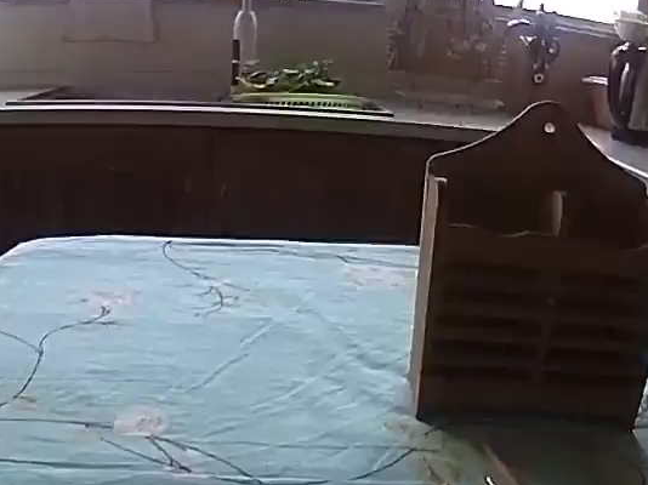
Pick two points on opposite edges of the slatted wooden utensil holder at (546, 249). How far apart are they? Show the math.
Actual size ≈ 20.4 cm
Edge pixels: (536, 415), (560, 107)
Apparent size = √((560 − 536)² + (415 − 107)²) = 309 px
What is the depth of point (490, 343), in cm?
45.9
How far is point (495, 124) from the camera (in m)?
1.663
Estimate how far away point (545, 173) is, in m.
0.475
